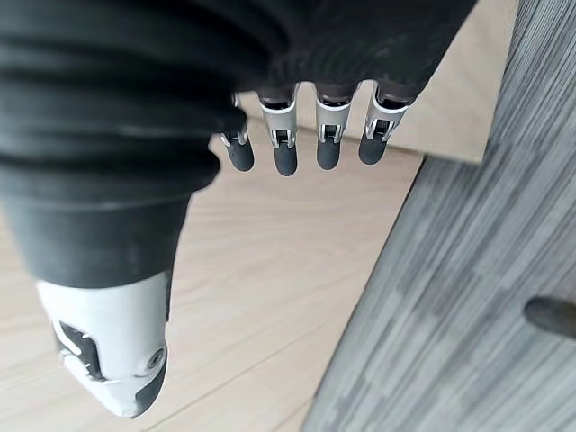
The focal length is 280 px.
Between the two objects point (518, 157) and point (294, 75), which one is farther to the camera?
point (518, 157)

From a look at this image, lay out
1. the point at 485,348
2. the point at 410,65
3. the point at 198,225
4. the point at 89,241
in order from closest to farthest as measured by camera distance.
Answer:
the point at 89,241
the point at 410,65
the point at 198,225
the point at 485,348

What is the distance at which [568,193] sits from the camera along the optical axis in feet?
1.647

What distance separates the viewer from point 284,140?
0.162 m

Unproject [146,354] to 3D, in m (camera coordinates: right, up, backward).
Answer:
(-0.034, -0.033, -0.075)

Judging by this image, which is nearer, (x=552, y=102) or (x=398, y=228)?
(x=552, y=102)

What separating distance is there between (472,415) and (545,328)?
0.916ft

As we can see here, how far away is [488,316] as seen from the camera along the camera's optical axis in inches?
24.16

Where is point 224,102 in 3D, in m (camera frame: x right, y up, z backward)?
(-0.010, 0.026, -0.058)

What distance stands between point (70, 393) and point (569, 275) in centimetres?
80.4

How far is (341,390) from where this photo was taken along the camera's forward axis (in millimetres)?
919

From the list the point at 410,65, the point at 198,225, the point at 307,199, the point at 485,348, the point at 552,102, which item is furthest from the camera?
the point at 485,348

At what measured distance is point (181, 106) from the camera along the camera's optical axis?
0.049 m

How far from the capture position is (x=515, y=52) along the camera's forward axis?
52.5cm

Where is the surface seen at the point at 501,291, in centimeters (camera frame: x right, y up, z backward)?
(47.8, -13.1, -59.2)

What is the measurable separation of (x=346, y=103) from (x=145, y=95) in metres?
0.116

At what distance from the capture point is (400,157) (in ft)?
1.949

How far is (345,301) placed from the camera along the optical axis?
0.765 m

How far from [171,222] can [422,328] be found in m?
0.806

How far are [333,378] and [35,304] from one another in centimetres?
91.0

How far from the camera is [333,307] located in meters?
0.724

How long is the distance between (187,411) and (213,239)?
34.7 centimetres

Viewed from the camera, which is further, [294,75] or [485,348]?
[485,348]
